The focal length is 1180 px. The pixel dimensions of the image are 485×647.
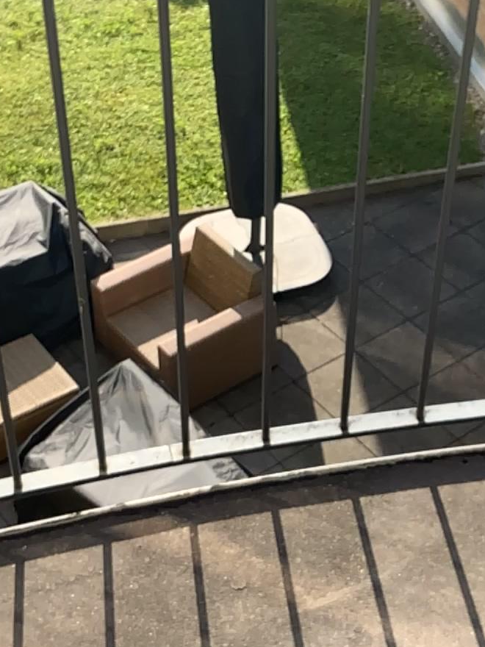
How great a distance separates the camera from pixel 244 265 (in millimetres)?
1621

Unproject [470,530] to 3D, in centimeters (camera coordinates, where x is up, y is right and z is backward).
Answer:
(-31, 34, -177)

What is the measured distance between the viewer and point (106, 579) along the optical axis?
67.0 inches

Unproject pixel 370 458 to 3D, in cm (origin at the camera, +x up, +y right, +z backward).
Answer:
(-21, 20, -186)

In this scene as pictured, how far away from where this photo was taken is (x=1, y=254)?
59.6 inches

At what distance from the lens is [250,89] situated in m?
1.45

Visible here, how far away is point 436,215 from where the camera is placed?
66.2 inches

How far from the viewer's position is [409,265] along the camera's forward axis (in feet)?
5.58

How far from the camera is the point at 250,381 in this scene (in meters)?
1.79

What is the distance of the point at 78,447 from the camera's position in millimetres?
1804

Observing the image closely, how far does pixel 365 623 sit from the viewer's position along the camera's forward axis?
165cm
